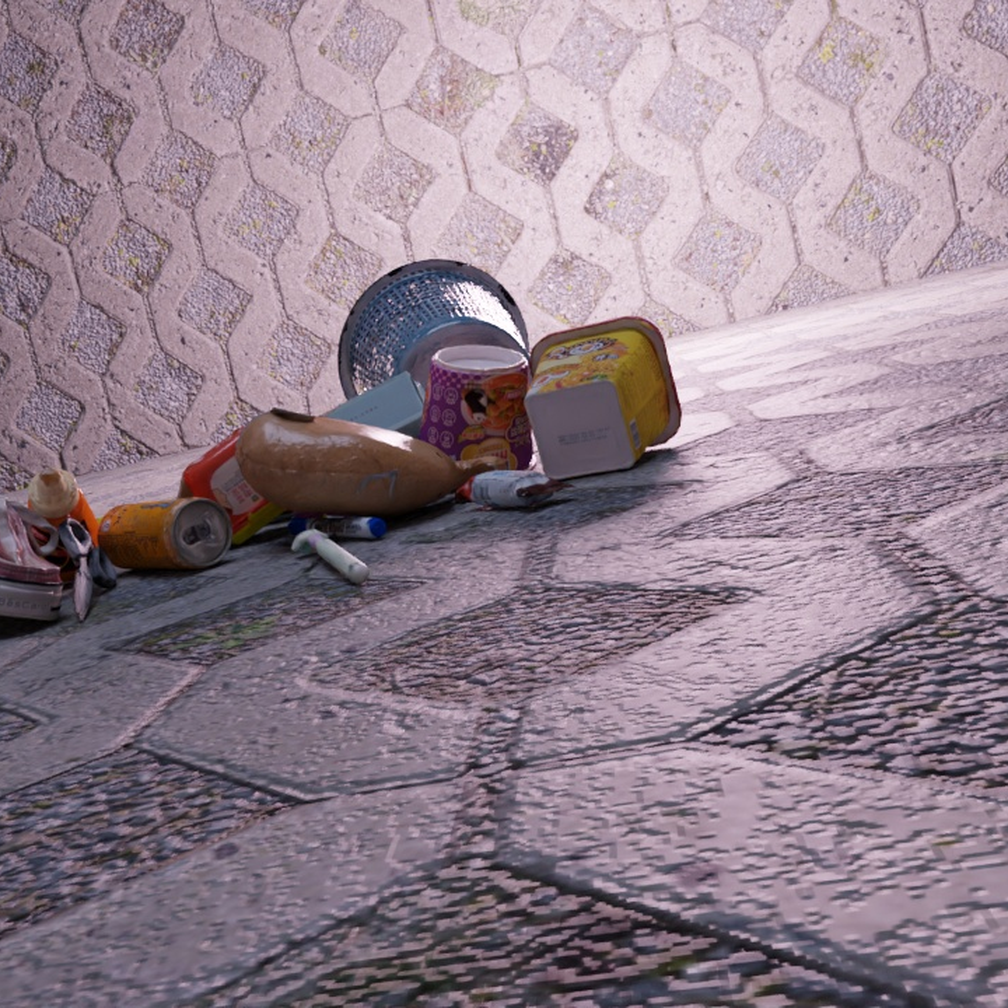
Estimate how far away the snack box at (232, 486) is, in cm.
112.9
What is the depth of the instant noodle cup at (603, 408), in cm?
105.2
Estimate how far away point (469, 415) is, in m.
1.08
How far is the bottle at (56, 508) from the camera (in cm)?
110.2
